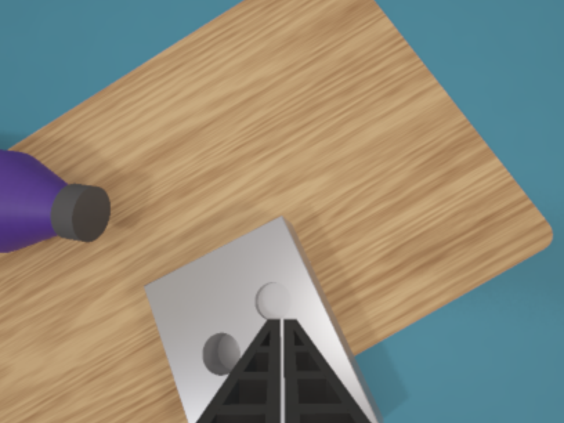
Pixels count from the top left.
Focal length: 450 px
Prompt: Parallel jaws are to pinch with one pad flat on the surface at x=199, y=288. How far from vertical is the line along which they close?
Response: ~0°

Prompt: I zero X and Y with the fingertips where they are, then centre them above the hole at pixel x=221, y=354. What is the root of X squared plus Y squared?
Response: ~1.8 inches

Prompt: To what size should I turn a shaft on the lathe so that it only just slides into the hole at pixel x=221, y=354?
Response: ~0.7 inches

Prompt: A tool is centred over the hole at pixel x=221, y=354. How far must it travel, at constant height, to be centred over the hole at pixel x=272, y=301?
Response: ~1.3 inches

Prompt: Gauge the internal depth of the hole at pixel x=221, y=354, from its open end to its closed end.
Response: ~0.8 inches

